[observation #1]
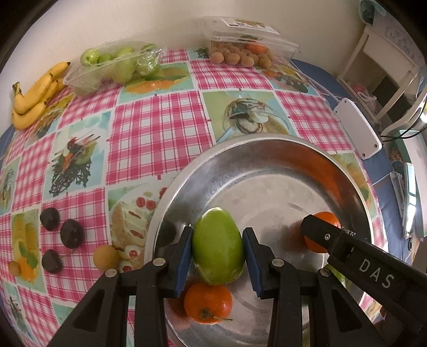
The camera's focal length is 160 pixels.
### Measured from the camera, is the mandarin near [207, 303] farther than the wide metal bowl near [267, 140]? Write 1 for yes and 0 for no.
0

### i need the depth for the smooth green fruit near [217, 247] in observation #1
98 millimeters.

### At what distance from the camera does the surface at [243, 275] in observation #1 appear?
129 millimeters.

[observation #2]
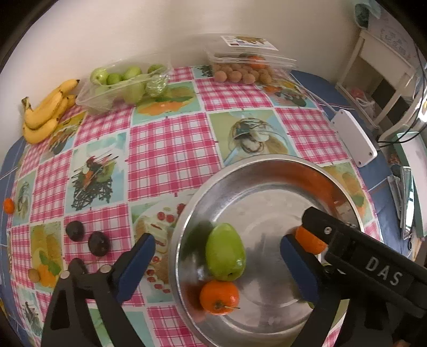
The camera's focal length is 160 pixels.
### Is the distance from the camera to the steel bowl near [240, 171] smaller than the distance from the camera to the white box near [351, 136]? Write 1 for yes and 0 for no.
1

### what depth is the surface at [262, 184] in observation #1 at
159 millimeters.

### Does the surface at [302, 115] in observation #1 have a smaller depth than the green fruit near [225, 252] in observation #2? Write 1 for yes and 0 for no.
0

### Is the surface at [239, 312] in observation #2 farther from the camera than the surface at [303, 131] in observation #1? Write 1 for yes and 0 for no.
0

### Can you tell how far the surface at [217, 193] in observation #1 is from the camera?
147 millimeters.

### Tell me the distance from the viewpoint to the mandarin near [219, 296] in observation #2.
118 millimeters.

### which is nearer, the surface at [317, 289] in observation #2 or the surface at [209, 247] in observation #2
The surface at [317, 289] in observation #2.

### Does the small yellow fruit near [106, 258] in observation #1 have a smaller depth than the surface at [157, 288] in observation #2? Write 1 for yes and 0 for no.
1

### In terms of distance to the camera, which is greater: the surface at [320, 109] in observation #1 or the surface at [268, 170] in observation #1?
The surface at [320, 109] in observation #1.

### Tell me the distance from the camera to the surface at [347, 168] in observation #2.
219 millimeters.

